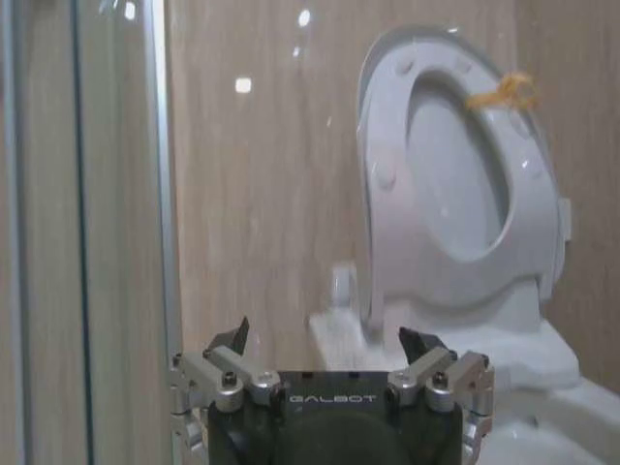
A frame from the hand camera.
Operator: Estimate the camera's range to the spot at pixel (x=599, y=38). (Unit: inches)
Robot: 30.6 inches
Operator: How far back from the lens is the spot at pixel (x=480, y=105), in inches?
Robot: 25.0 inches
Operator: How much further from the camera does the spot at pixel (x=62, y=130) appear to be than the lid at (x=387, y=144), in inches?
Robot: 6.3 inches
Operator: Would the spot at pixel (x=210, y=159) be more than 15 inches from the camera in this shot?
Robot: yes
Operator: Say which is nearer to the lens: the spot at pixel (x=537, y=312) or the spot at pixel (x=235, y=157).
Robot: the spot at pixel (x=537, y=312)
